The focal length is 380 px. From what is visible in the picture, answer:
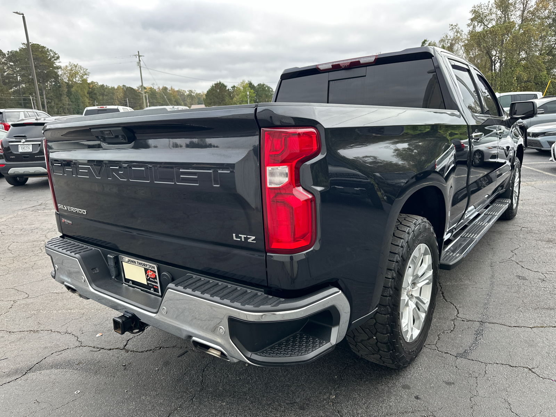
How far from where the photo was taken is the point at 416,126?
7.28ft

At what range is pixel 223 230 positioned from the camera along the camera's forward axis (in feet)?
5.78

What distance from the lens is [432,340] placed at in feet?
8.91

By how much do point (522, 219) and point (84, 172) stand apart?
5.78m

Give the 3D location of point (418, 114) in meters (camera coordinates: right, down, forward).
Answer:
(0.84, -0.56, 2.28)

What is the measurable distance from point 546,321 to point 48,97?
89.7 meters

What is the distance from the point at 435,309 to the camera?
314 centimetres

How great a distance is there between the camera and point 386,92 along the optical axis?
10.9 ft

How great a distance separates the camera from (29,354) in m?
2.77

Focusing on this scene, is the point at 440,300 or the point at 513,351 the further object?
the point at 440,300

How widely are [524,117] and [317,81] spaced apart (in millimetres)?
2772

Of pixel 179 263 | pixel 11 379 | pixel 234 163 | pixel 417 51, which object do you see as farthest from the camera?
pixel 417 51

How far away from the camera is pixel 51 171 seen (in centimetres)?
267

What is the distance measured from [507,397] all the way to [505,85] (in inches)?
1524

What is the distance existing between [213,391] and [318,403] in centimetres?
63

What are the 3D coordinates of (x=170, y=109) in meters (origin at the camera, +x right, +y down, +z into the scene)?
(-0.58, -0.53, 2.07)

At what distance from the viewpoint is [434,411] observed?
2051 mm

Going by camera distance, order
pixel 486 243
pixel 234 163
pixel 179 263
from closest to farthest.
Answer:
pixel 234 163
pixel 179 263
pixel 486 243

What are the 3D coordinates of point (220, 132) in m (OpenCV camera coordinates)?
(-0.25, -0.33, 1.69)

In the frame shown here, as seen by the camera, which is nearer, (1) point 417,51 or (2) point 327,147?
(2) point 327,147

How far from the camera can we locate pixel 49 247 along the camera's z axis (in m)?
2.58

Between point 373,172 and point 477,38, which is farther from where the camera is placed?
point 477,38

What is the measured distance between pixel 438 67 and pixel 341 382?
8.21 ft
